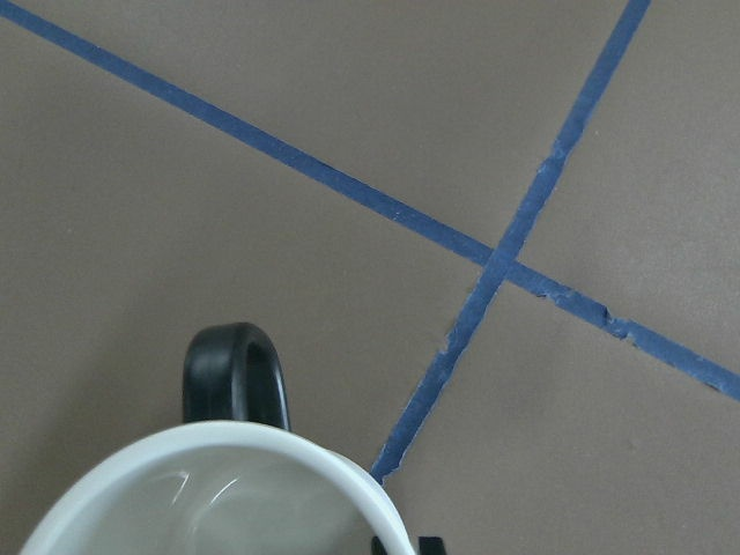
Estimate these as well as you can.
Measured from the camera, the spot at pixel [679, 251] is 234 millimetres away.
The distance between the lens and the spot at pixel [702, 345] is 223 millimetres.
The picture puts the spot at pixel [593, 89] at a depth of 259 millimetres.
In the real scene, the spot at pixel [497, 142] and the spot at pixel [679, 251] are separated by 94 millimetres, point to point.
Taking depth into account, the spot at pixel [593, 89] and the spot at pixel [281, 118] are 154 millimetres apart.
The spot at pixel [281, 118] lies at roughly 270 millimetres from the camera.
